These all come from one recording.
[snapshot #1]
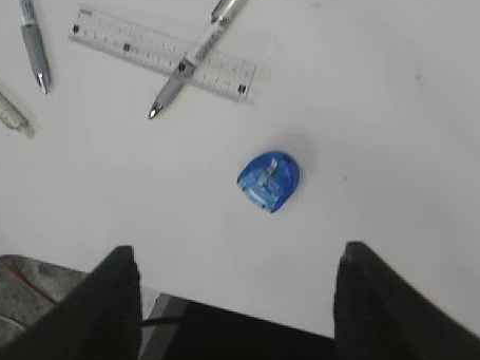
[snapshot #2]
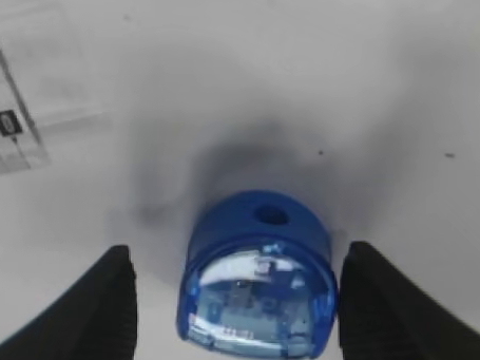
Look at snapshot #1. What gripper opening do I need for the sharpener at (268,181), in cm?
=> about 4.2 centimetres
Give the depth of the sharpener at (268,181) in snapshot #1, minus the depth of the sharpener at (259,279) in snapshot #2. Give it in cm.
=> 23.9 centimetres
